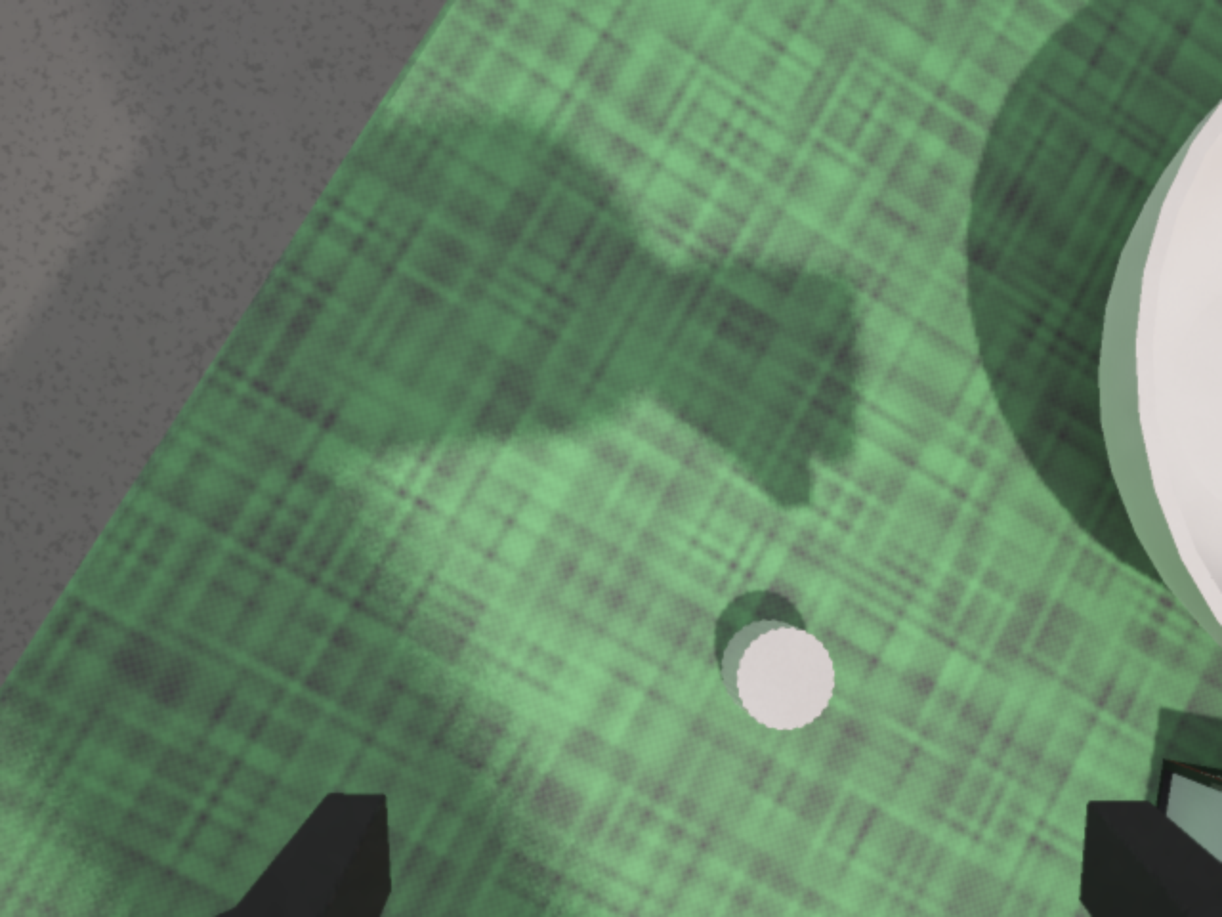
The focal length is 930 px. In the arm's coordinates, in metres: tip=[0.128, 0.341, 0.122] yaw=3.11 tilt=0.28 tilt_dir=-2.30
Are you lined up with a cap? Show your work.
Cap: pixel (778, 673)
Going straight down, the gripper lands at: (628, 706)
Gap right in the picture ≈ 0.027 m
Gap up in the picture ≈ 0.008 m
Picture right, in the arm's axes = (cos(yaw), sin(yaw)) = (cos(3.11), sin(3.11)) = (-1.000, 0.032)
Picture up, in the arm's axes = (-sin(yaw), cos(yaw)) = (-0.032, -1.000)
Move = gap right * picture right + gap up * picture up = 0.027 * (-1.000, 0.032) + 0.008 * (-0.032, -1.000) = (-0.027, -0.007) m
Goal = tip + move = (0.128, 0.341) + (-0.027, -0.007) = (0.101, 0.334) m
Length of the move = sqrt((-0.027)^2 + (-0.007)^2) = 0.028 m
Lined up (within 0.02 m)? 0.028 >= 0.02, so no
